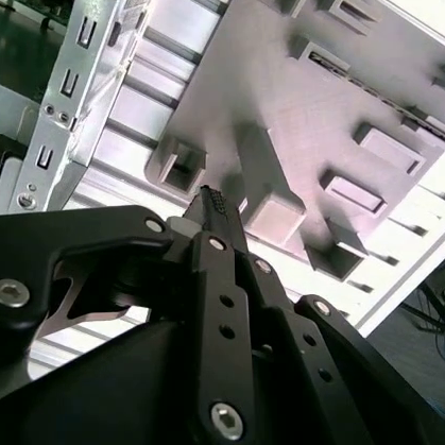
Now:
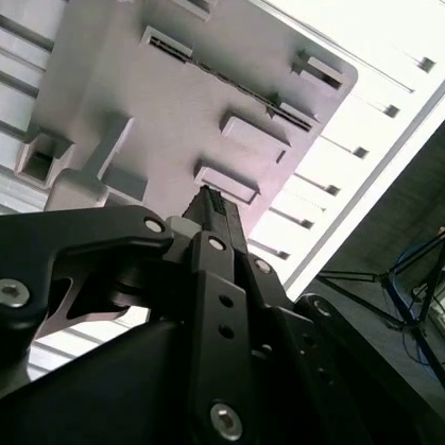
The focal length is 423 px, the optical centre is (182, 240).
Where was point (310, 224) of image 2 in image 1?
[424, 232]
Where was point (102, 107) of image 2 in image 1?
[240, 118]
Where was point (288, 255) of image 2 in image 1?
[397, 261]
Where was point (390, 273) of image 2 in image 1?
hidden
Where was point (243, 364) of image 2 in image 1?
on the gripper
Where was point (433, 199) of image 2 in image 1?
out of view
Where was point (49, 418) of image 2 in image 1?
on the gripper
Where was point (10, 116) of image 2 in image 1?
[145, 126]
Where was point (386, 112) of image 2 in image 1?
out of view
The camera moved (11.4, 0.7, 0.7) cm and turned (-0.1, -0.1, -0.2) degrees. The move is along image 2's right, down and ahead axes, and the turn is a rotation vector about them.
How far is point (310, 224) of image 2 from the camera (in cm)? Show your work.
Match in image 1: (424, 232)
Lens distortion: small
Corrected for the turn = (424, 232) rotated by (0.1, 0.1, 0.2) degrees = (425, 232)
Disparity in x = 425 - 310 = 115 px
Pixels from centre = 425 - 182 = 243 px
Depth = (focal length * move right - pixels from centre * move ahead) / disparity = (423 * 11.4 - 243 * 0.7) / 115 = (4822.2 - 170.1) / 115 = 4652.1 / 115 = 40.5 cm
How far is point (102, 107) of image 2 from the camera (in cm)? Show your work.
Match in image 1: (240, 118)
Lens distortion: small
Corrected for the turn = (240, 118) rotated by (0.1, 0.1, 0.2) degrees = (241, 117)
Disparity in x = 241 - 102 = 139 px
Pixels from centre = 241 - 182 = 59 px
Depth = (focal length * move right - pixels from centre * move ahead) / disparity = (423 * 11.4 - 59 * 0.7) / 139 = (4822.2 - 41.3) / 139 = 4780.9 / 139 = 34.4 cm
